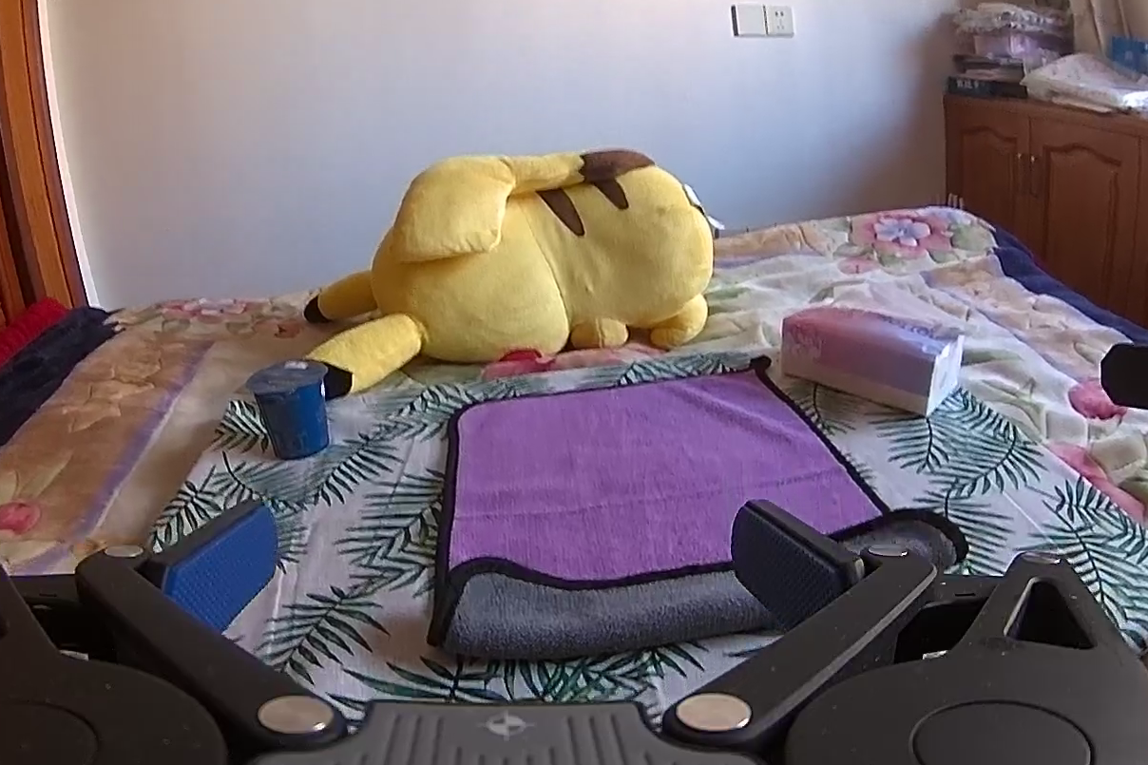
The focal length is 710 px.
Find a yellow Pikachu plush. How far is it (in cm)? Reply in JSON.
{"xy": [500, 257], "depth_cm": 71.4}
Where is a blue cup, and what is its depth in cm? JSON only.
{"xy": [289, 390], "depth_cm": 52.1}
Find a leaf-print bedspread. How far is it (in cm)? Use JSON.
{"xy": [341, 617], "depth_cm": 35.2}
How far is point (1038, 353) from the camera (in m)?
0.61
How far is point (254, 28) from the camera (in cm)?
152.9
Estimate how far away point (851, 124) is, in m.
1.66
